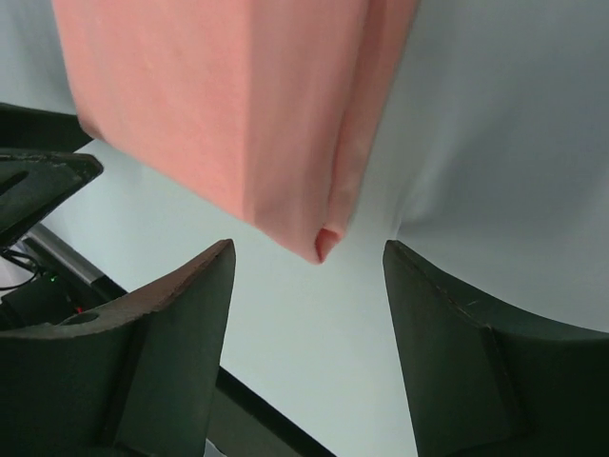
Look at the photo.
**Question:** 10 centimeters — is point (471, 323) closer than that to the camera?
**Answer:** yes

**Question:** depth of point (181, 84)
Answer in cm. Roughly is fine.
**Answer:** 16 centimeters

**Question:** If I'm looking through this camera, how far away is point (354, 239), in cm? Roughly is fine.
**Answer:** 16 centimeters

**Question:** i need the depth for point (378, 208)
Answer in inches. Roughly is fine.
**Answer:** 6 inches

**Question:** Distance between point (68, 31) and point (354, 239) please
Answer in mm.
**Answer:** 177 millimeters

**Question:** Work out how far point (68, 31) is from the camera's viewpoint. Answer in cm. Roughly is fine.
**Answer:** 19 centimeters

